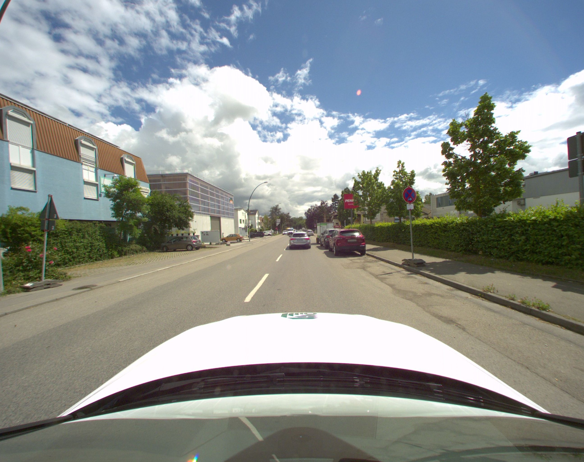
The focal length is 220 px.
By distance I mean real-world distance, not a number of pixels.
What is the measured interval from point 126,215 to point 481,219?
2369 cm

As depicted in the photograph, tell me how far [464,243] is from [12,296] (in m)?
15.4

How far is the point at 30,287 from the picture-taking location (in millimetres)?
6649

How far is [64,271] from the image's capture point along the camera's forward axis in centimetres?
807

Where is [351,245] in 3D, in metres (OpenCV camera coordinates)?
(3.14, 0.88, 12.41)

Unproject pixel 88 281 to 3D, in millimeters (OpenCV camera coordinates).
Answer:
(-7558, 1845, 7944)

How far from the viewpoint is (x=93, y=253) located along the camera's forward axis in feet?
53.0

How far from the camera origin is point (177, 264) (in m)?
11.8

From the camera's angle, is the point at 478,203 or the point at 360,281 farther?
the point at 478,203

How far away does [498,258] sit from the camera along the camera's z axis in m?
7.59

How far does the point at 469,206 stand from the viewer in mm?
8721

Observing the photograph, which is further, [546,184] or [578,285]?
[546,184]

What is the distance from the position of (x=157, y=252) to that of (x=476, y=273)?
81.9ft

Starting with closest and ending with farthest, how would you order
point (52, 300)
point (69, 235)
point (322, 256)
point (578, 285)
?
point (578, 285) → point (52, 300) → point (322, 256) → point (69, 235)

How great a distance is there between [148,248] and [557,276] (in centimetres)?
2742

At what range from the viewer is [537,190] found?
3831 cm

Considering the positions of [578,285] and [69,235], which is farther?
[69,235]

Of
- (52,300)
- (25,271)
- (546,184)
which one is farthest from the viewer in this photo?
(546,184)

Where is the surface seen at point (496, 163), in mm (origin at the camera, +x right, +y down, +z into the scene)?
(7003, -2270, 7647)

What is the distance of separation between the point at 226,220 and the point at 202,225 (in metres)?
14.6

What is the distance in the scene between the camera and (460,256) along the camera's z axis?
29.8 feet

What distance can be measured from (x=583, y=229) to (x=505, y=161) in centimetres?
421

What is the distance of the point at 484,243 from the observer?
26.6 ft
